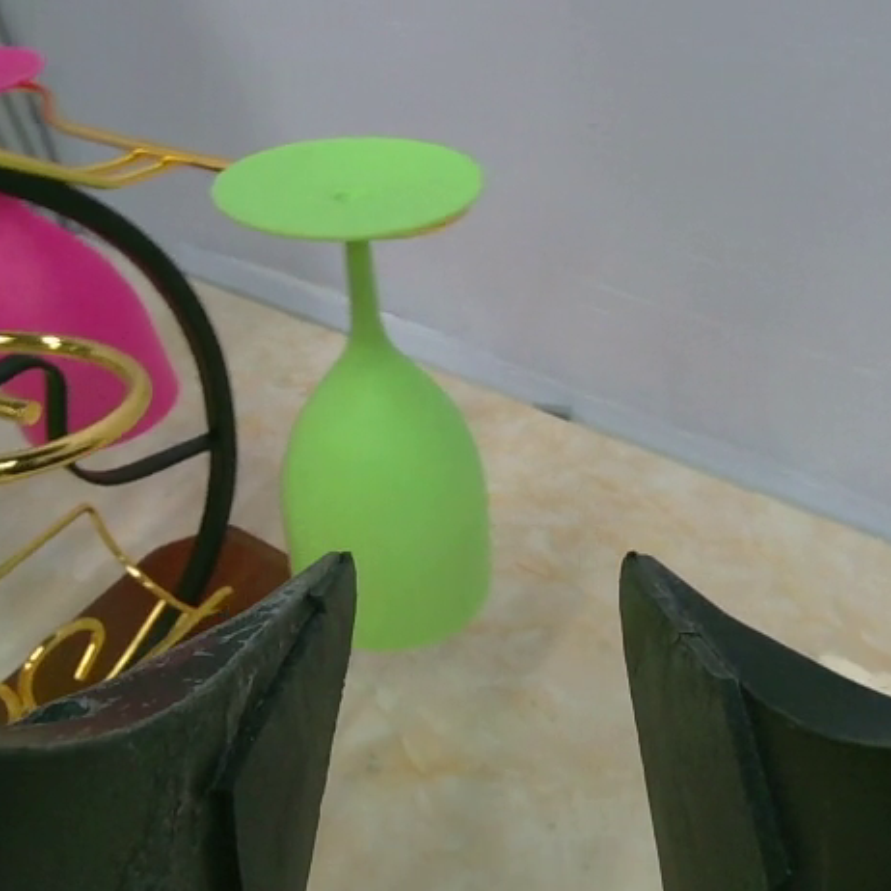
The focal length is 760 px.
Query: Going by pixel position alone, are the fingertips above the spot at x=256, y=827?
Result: yes
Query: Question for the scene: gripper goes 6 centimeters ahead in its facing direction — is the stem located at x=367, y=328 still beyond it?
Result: yes
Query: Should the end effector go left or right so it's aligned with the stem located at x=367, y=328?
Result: left
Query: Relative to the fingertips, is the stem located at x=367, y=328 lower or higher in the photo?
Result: higher
